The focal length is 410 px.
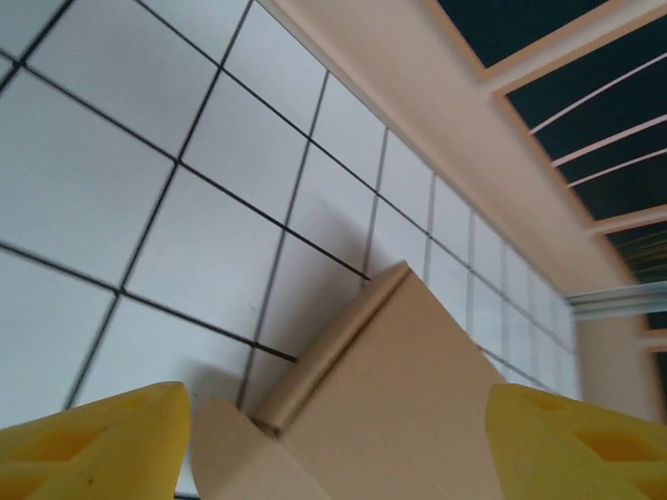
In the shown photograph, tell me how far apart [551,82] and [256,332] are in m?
0.413

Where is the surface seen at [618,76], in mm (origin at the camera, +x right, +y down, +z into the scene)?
(303, -185, 430)

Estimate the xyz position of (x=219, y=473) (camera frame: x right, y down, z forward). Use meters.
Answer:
(-0.065, 0.129, 0.239)

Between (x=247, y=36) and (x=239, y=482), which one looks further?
(x=247, y=36)

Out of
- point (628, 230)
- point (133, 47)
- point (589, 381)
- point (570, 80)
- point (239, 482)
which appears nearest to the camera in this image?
point (239, 482)

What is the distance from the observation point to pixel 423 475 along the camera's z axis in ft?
0.973

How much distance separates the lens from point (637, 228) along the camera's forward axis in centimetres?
64.2

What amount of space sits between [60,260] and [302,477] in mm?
185

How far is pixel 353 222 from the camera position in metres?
0.409

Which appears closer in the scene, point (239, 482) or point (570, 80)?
point (239, 482)

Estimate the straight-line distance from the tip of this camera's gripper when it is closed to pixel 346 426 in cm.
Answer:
19.1

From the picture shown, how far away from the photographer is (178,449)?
0.291 ft

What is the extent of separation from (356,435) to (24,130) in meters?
0.270

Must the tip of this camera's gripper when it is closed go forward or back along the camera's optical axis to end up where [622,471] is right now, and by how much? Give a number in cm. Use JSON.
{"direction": "back", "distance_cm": 3.6}

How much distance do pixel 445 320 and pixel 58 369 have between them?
27.5cm

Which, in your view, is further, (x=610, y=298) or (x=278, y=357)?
(x=610, y=298)

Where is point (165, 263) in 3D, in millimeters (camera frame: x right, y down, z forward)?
(-108, 7, 267)

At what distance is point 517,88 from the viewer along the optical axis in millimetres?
462

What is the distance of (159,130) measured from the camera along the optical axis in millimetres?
286

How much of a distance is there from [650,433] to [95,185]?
275 millimetres

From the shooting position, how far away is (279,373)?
30.9 centimetres

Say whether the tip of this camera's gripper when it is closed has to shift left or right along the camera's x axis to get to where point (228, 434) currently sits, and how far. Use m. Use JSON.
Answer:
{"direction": "left", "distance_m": 0.063}

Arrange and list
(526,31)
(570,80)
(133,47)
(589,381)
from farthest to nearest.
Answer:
(589,381) → (570,80) → (526,31) → (133,47)

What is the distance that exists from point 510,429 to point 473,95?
1.551ft

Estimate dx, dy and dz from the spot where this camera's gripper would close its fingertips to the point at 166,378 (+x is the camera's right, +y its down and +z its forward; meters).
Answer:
(-0.103, 0.043, 0.158)

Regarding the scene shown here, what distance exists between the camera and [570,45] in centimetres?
41.0

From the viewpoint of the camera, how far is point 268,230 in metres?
0.332
